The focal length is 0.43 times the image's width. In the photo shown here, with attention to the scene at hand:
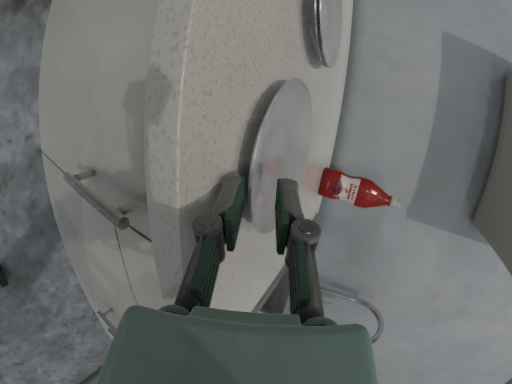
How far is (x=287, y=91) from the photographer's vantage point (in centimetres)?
16.2

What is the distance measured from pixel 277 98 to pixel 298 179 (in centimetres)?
13.2

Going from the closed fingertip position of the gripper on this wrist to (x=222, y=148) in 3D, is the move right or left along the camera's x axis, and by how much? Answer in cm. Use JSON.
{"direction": "left", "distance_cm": 2.3}

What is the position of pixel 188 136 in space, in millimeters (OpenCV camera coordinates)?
(-33, -27, 104)

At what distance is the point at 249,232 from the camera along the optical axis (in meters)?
0.214

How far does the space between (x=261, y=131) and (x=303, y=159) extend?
138mm

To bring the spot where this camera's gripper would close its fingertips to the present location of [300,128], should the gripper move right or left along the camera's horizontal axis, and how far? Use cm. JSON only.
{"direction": "right", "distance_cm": 4.7}

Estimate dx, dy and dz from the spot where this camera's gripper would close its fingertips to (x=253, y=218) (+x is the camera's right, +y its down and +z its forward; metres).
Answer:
(-0.004, 0.012, 0.031)

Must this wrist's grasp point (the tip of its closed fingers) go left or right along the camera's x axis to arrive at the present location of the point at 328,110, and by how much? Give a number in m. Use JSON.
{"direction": "right", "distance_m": 0.147}

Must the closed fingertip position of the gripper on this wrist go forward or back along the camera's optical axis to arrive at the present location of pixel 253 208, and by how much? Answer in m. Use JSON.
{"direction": "forward", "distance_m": 0.030}

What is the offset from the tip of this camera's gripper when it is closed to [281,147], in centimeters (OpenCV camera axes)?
(2.3, -5.2, 7.6)

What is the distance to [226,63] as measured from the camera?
11.0 cm

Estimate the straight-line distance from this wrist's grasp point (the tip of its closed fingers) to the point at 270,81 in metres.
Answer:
0.101

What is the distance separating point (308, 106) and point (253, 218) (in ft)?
0.444

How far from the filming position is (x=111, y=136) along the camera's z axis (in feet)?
0.654

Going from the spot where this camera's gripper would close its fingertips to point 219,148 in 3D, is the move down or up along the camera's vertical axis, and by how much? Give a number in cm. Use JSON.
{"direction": "up", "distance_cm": 3.5}

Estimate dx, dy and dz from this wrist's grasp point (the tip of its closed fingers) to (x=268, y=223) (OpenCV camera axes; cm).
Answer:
(1.0, 2.2, 7.3)

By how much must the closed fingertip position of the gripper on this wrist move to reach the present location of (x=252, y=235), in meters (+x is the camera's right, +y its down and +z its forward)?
(-0.006, 0.036, 0.088)

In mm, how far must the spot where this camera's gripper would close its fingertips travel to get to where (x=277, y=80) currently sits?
112

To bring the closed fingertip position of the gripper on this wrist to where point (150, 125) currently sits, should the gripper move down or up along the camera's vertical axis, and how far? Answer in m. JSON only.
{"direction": "up", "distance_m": 0.044}
